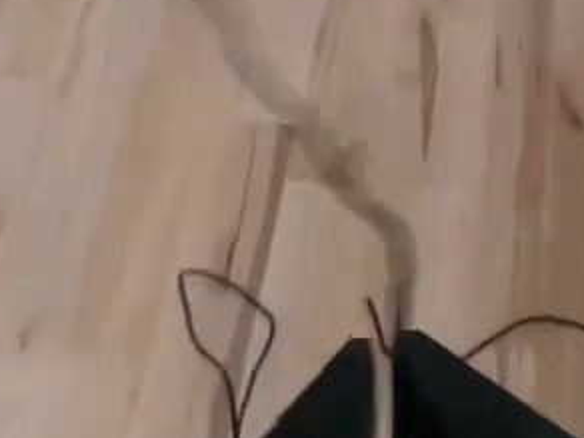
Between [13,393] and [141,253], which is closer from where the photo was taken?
[13,393]

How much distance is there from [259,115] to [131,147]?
6.9 centimetres

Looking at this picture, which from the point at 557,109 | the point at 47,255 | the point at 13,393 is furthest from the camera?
the point at 557,109

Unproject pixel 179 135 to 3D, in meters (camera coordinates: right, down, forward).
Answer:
(-0.059, -0.043, 0.346)

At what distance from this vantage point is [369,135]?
34.7 centimetres

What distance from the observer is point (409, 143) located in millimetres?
345

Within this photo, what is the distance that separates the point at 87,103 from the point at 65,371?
143mm

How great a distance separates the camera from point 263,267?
1.037ft

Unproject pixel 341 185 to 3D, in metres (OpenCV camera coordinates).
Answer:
(0.025, -0.017, 0.335)

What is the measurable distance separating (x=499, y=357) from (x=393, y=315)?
5.4 cm

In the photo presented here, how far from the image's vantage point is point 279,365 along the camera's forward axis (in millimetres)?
296

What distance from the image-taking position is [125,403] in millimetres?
289

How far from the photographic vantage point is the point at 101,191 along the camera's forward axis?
0.332 metres

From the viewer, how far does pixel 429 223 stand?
326 mm

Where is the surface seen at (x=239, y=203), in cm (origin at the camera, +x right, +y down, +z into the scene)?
(-2.6, -0.8, 33.0)

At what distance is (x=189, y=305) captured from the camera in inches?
12.12

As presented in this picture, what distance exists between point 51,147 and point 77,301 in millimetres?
86

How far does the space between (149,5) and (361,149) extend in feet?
0.491

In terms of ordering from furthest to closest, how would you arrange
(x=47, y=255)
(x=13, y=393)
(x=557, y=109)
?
(x=557, y=109)
(x=47, y=255)
(x=13, y=393)

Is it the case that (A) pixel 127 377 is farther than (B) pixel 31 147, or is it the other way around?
(B) pixel 31 147

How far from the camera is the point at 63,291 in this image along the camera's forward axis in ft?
1.016

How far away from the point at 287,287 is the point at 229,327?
0.110ft

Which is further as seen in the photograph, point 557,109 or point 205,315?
point 557,109
